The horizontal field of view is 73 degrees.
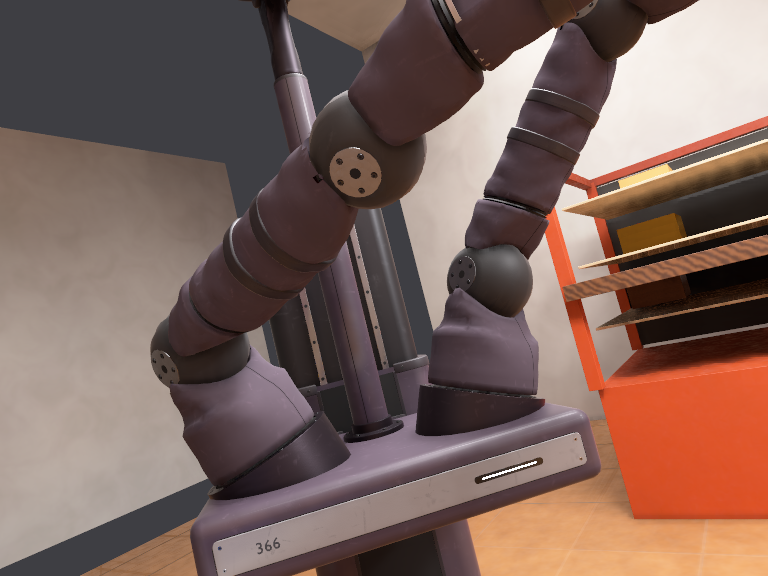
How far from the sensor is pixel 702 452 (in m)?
2.121

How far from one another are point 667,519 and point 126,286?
204.77 inches

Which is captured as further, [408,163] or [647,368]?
[647,368]

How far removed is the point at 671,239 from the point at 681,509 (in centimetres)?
127.6

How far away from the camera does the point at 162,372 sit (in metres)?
0.612

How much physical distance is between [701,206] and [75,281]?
5281mm

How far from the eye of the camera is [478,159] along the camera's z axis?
449.7 cm

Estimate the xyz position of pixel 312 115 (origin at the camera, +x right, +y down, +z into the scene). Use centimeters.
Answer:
(-10.8, -26.0, 78.6)

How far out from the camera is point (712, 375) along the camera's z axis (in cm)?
208.3

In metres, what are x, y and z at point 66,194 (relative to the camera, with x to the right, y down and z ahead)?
(-3.183, -0.937, 5.234)

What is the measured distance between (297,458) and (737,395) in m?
2.091

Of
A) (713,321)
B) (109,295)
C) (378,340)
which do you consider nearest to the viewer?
(378,340)

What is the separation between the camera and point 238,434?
0.577 meters

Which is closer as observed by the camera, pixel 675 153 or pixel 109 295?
pixel 675 153

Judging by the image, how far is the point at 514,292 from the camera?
669mm

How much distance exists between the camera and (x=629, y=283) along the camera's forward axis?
84.29 inches

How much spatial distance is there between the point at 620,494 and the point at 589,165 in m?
2.445

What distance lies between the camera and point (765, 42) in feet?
10.960

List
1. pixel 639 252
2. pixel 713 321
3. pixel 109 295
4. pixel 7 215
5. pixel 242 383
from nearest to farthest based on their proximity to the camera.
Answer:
1. pixel 242 383
2. pixel 639 252
3. pixel 713 321
4. pixel 7 215
5. pixel 109 295

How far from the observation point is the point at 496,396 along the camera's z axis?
24.33 inches

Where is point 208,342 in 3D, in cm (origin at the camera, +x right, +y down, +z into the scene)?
(-18.9, 5.9, 56.1)

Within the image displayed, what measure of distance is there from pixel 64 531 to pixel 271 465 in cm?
509.9

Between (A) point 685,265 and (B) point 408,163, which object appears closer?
(B) point 408,163
